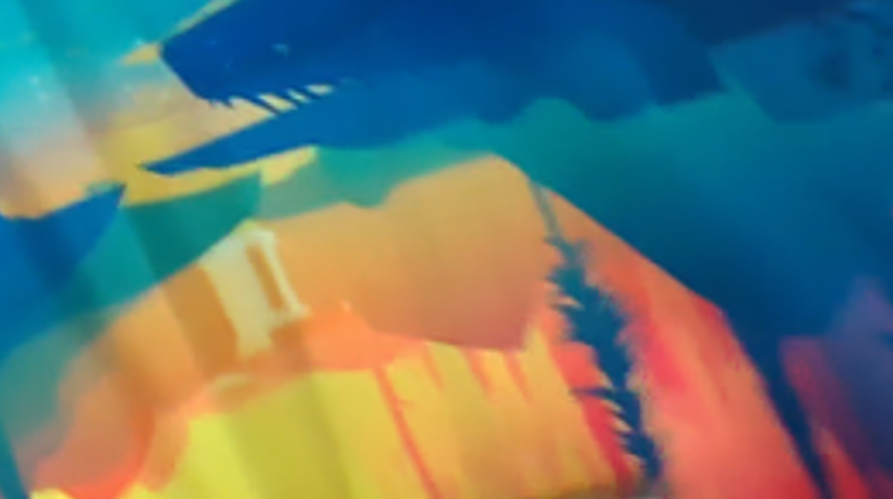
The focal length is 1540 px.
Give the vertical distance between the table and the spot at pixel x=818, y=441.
0.0cm
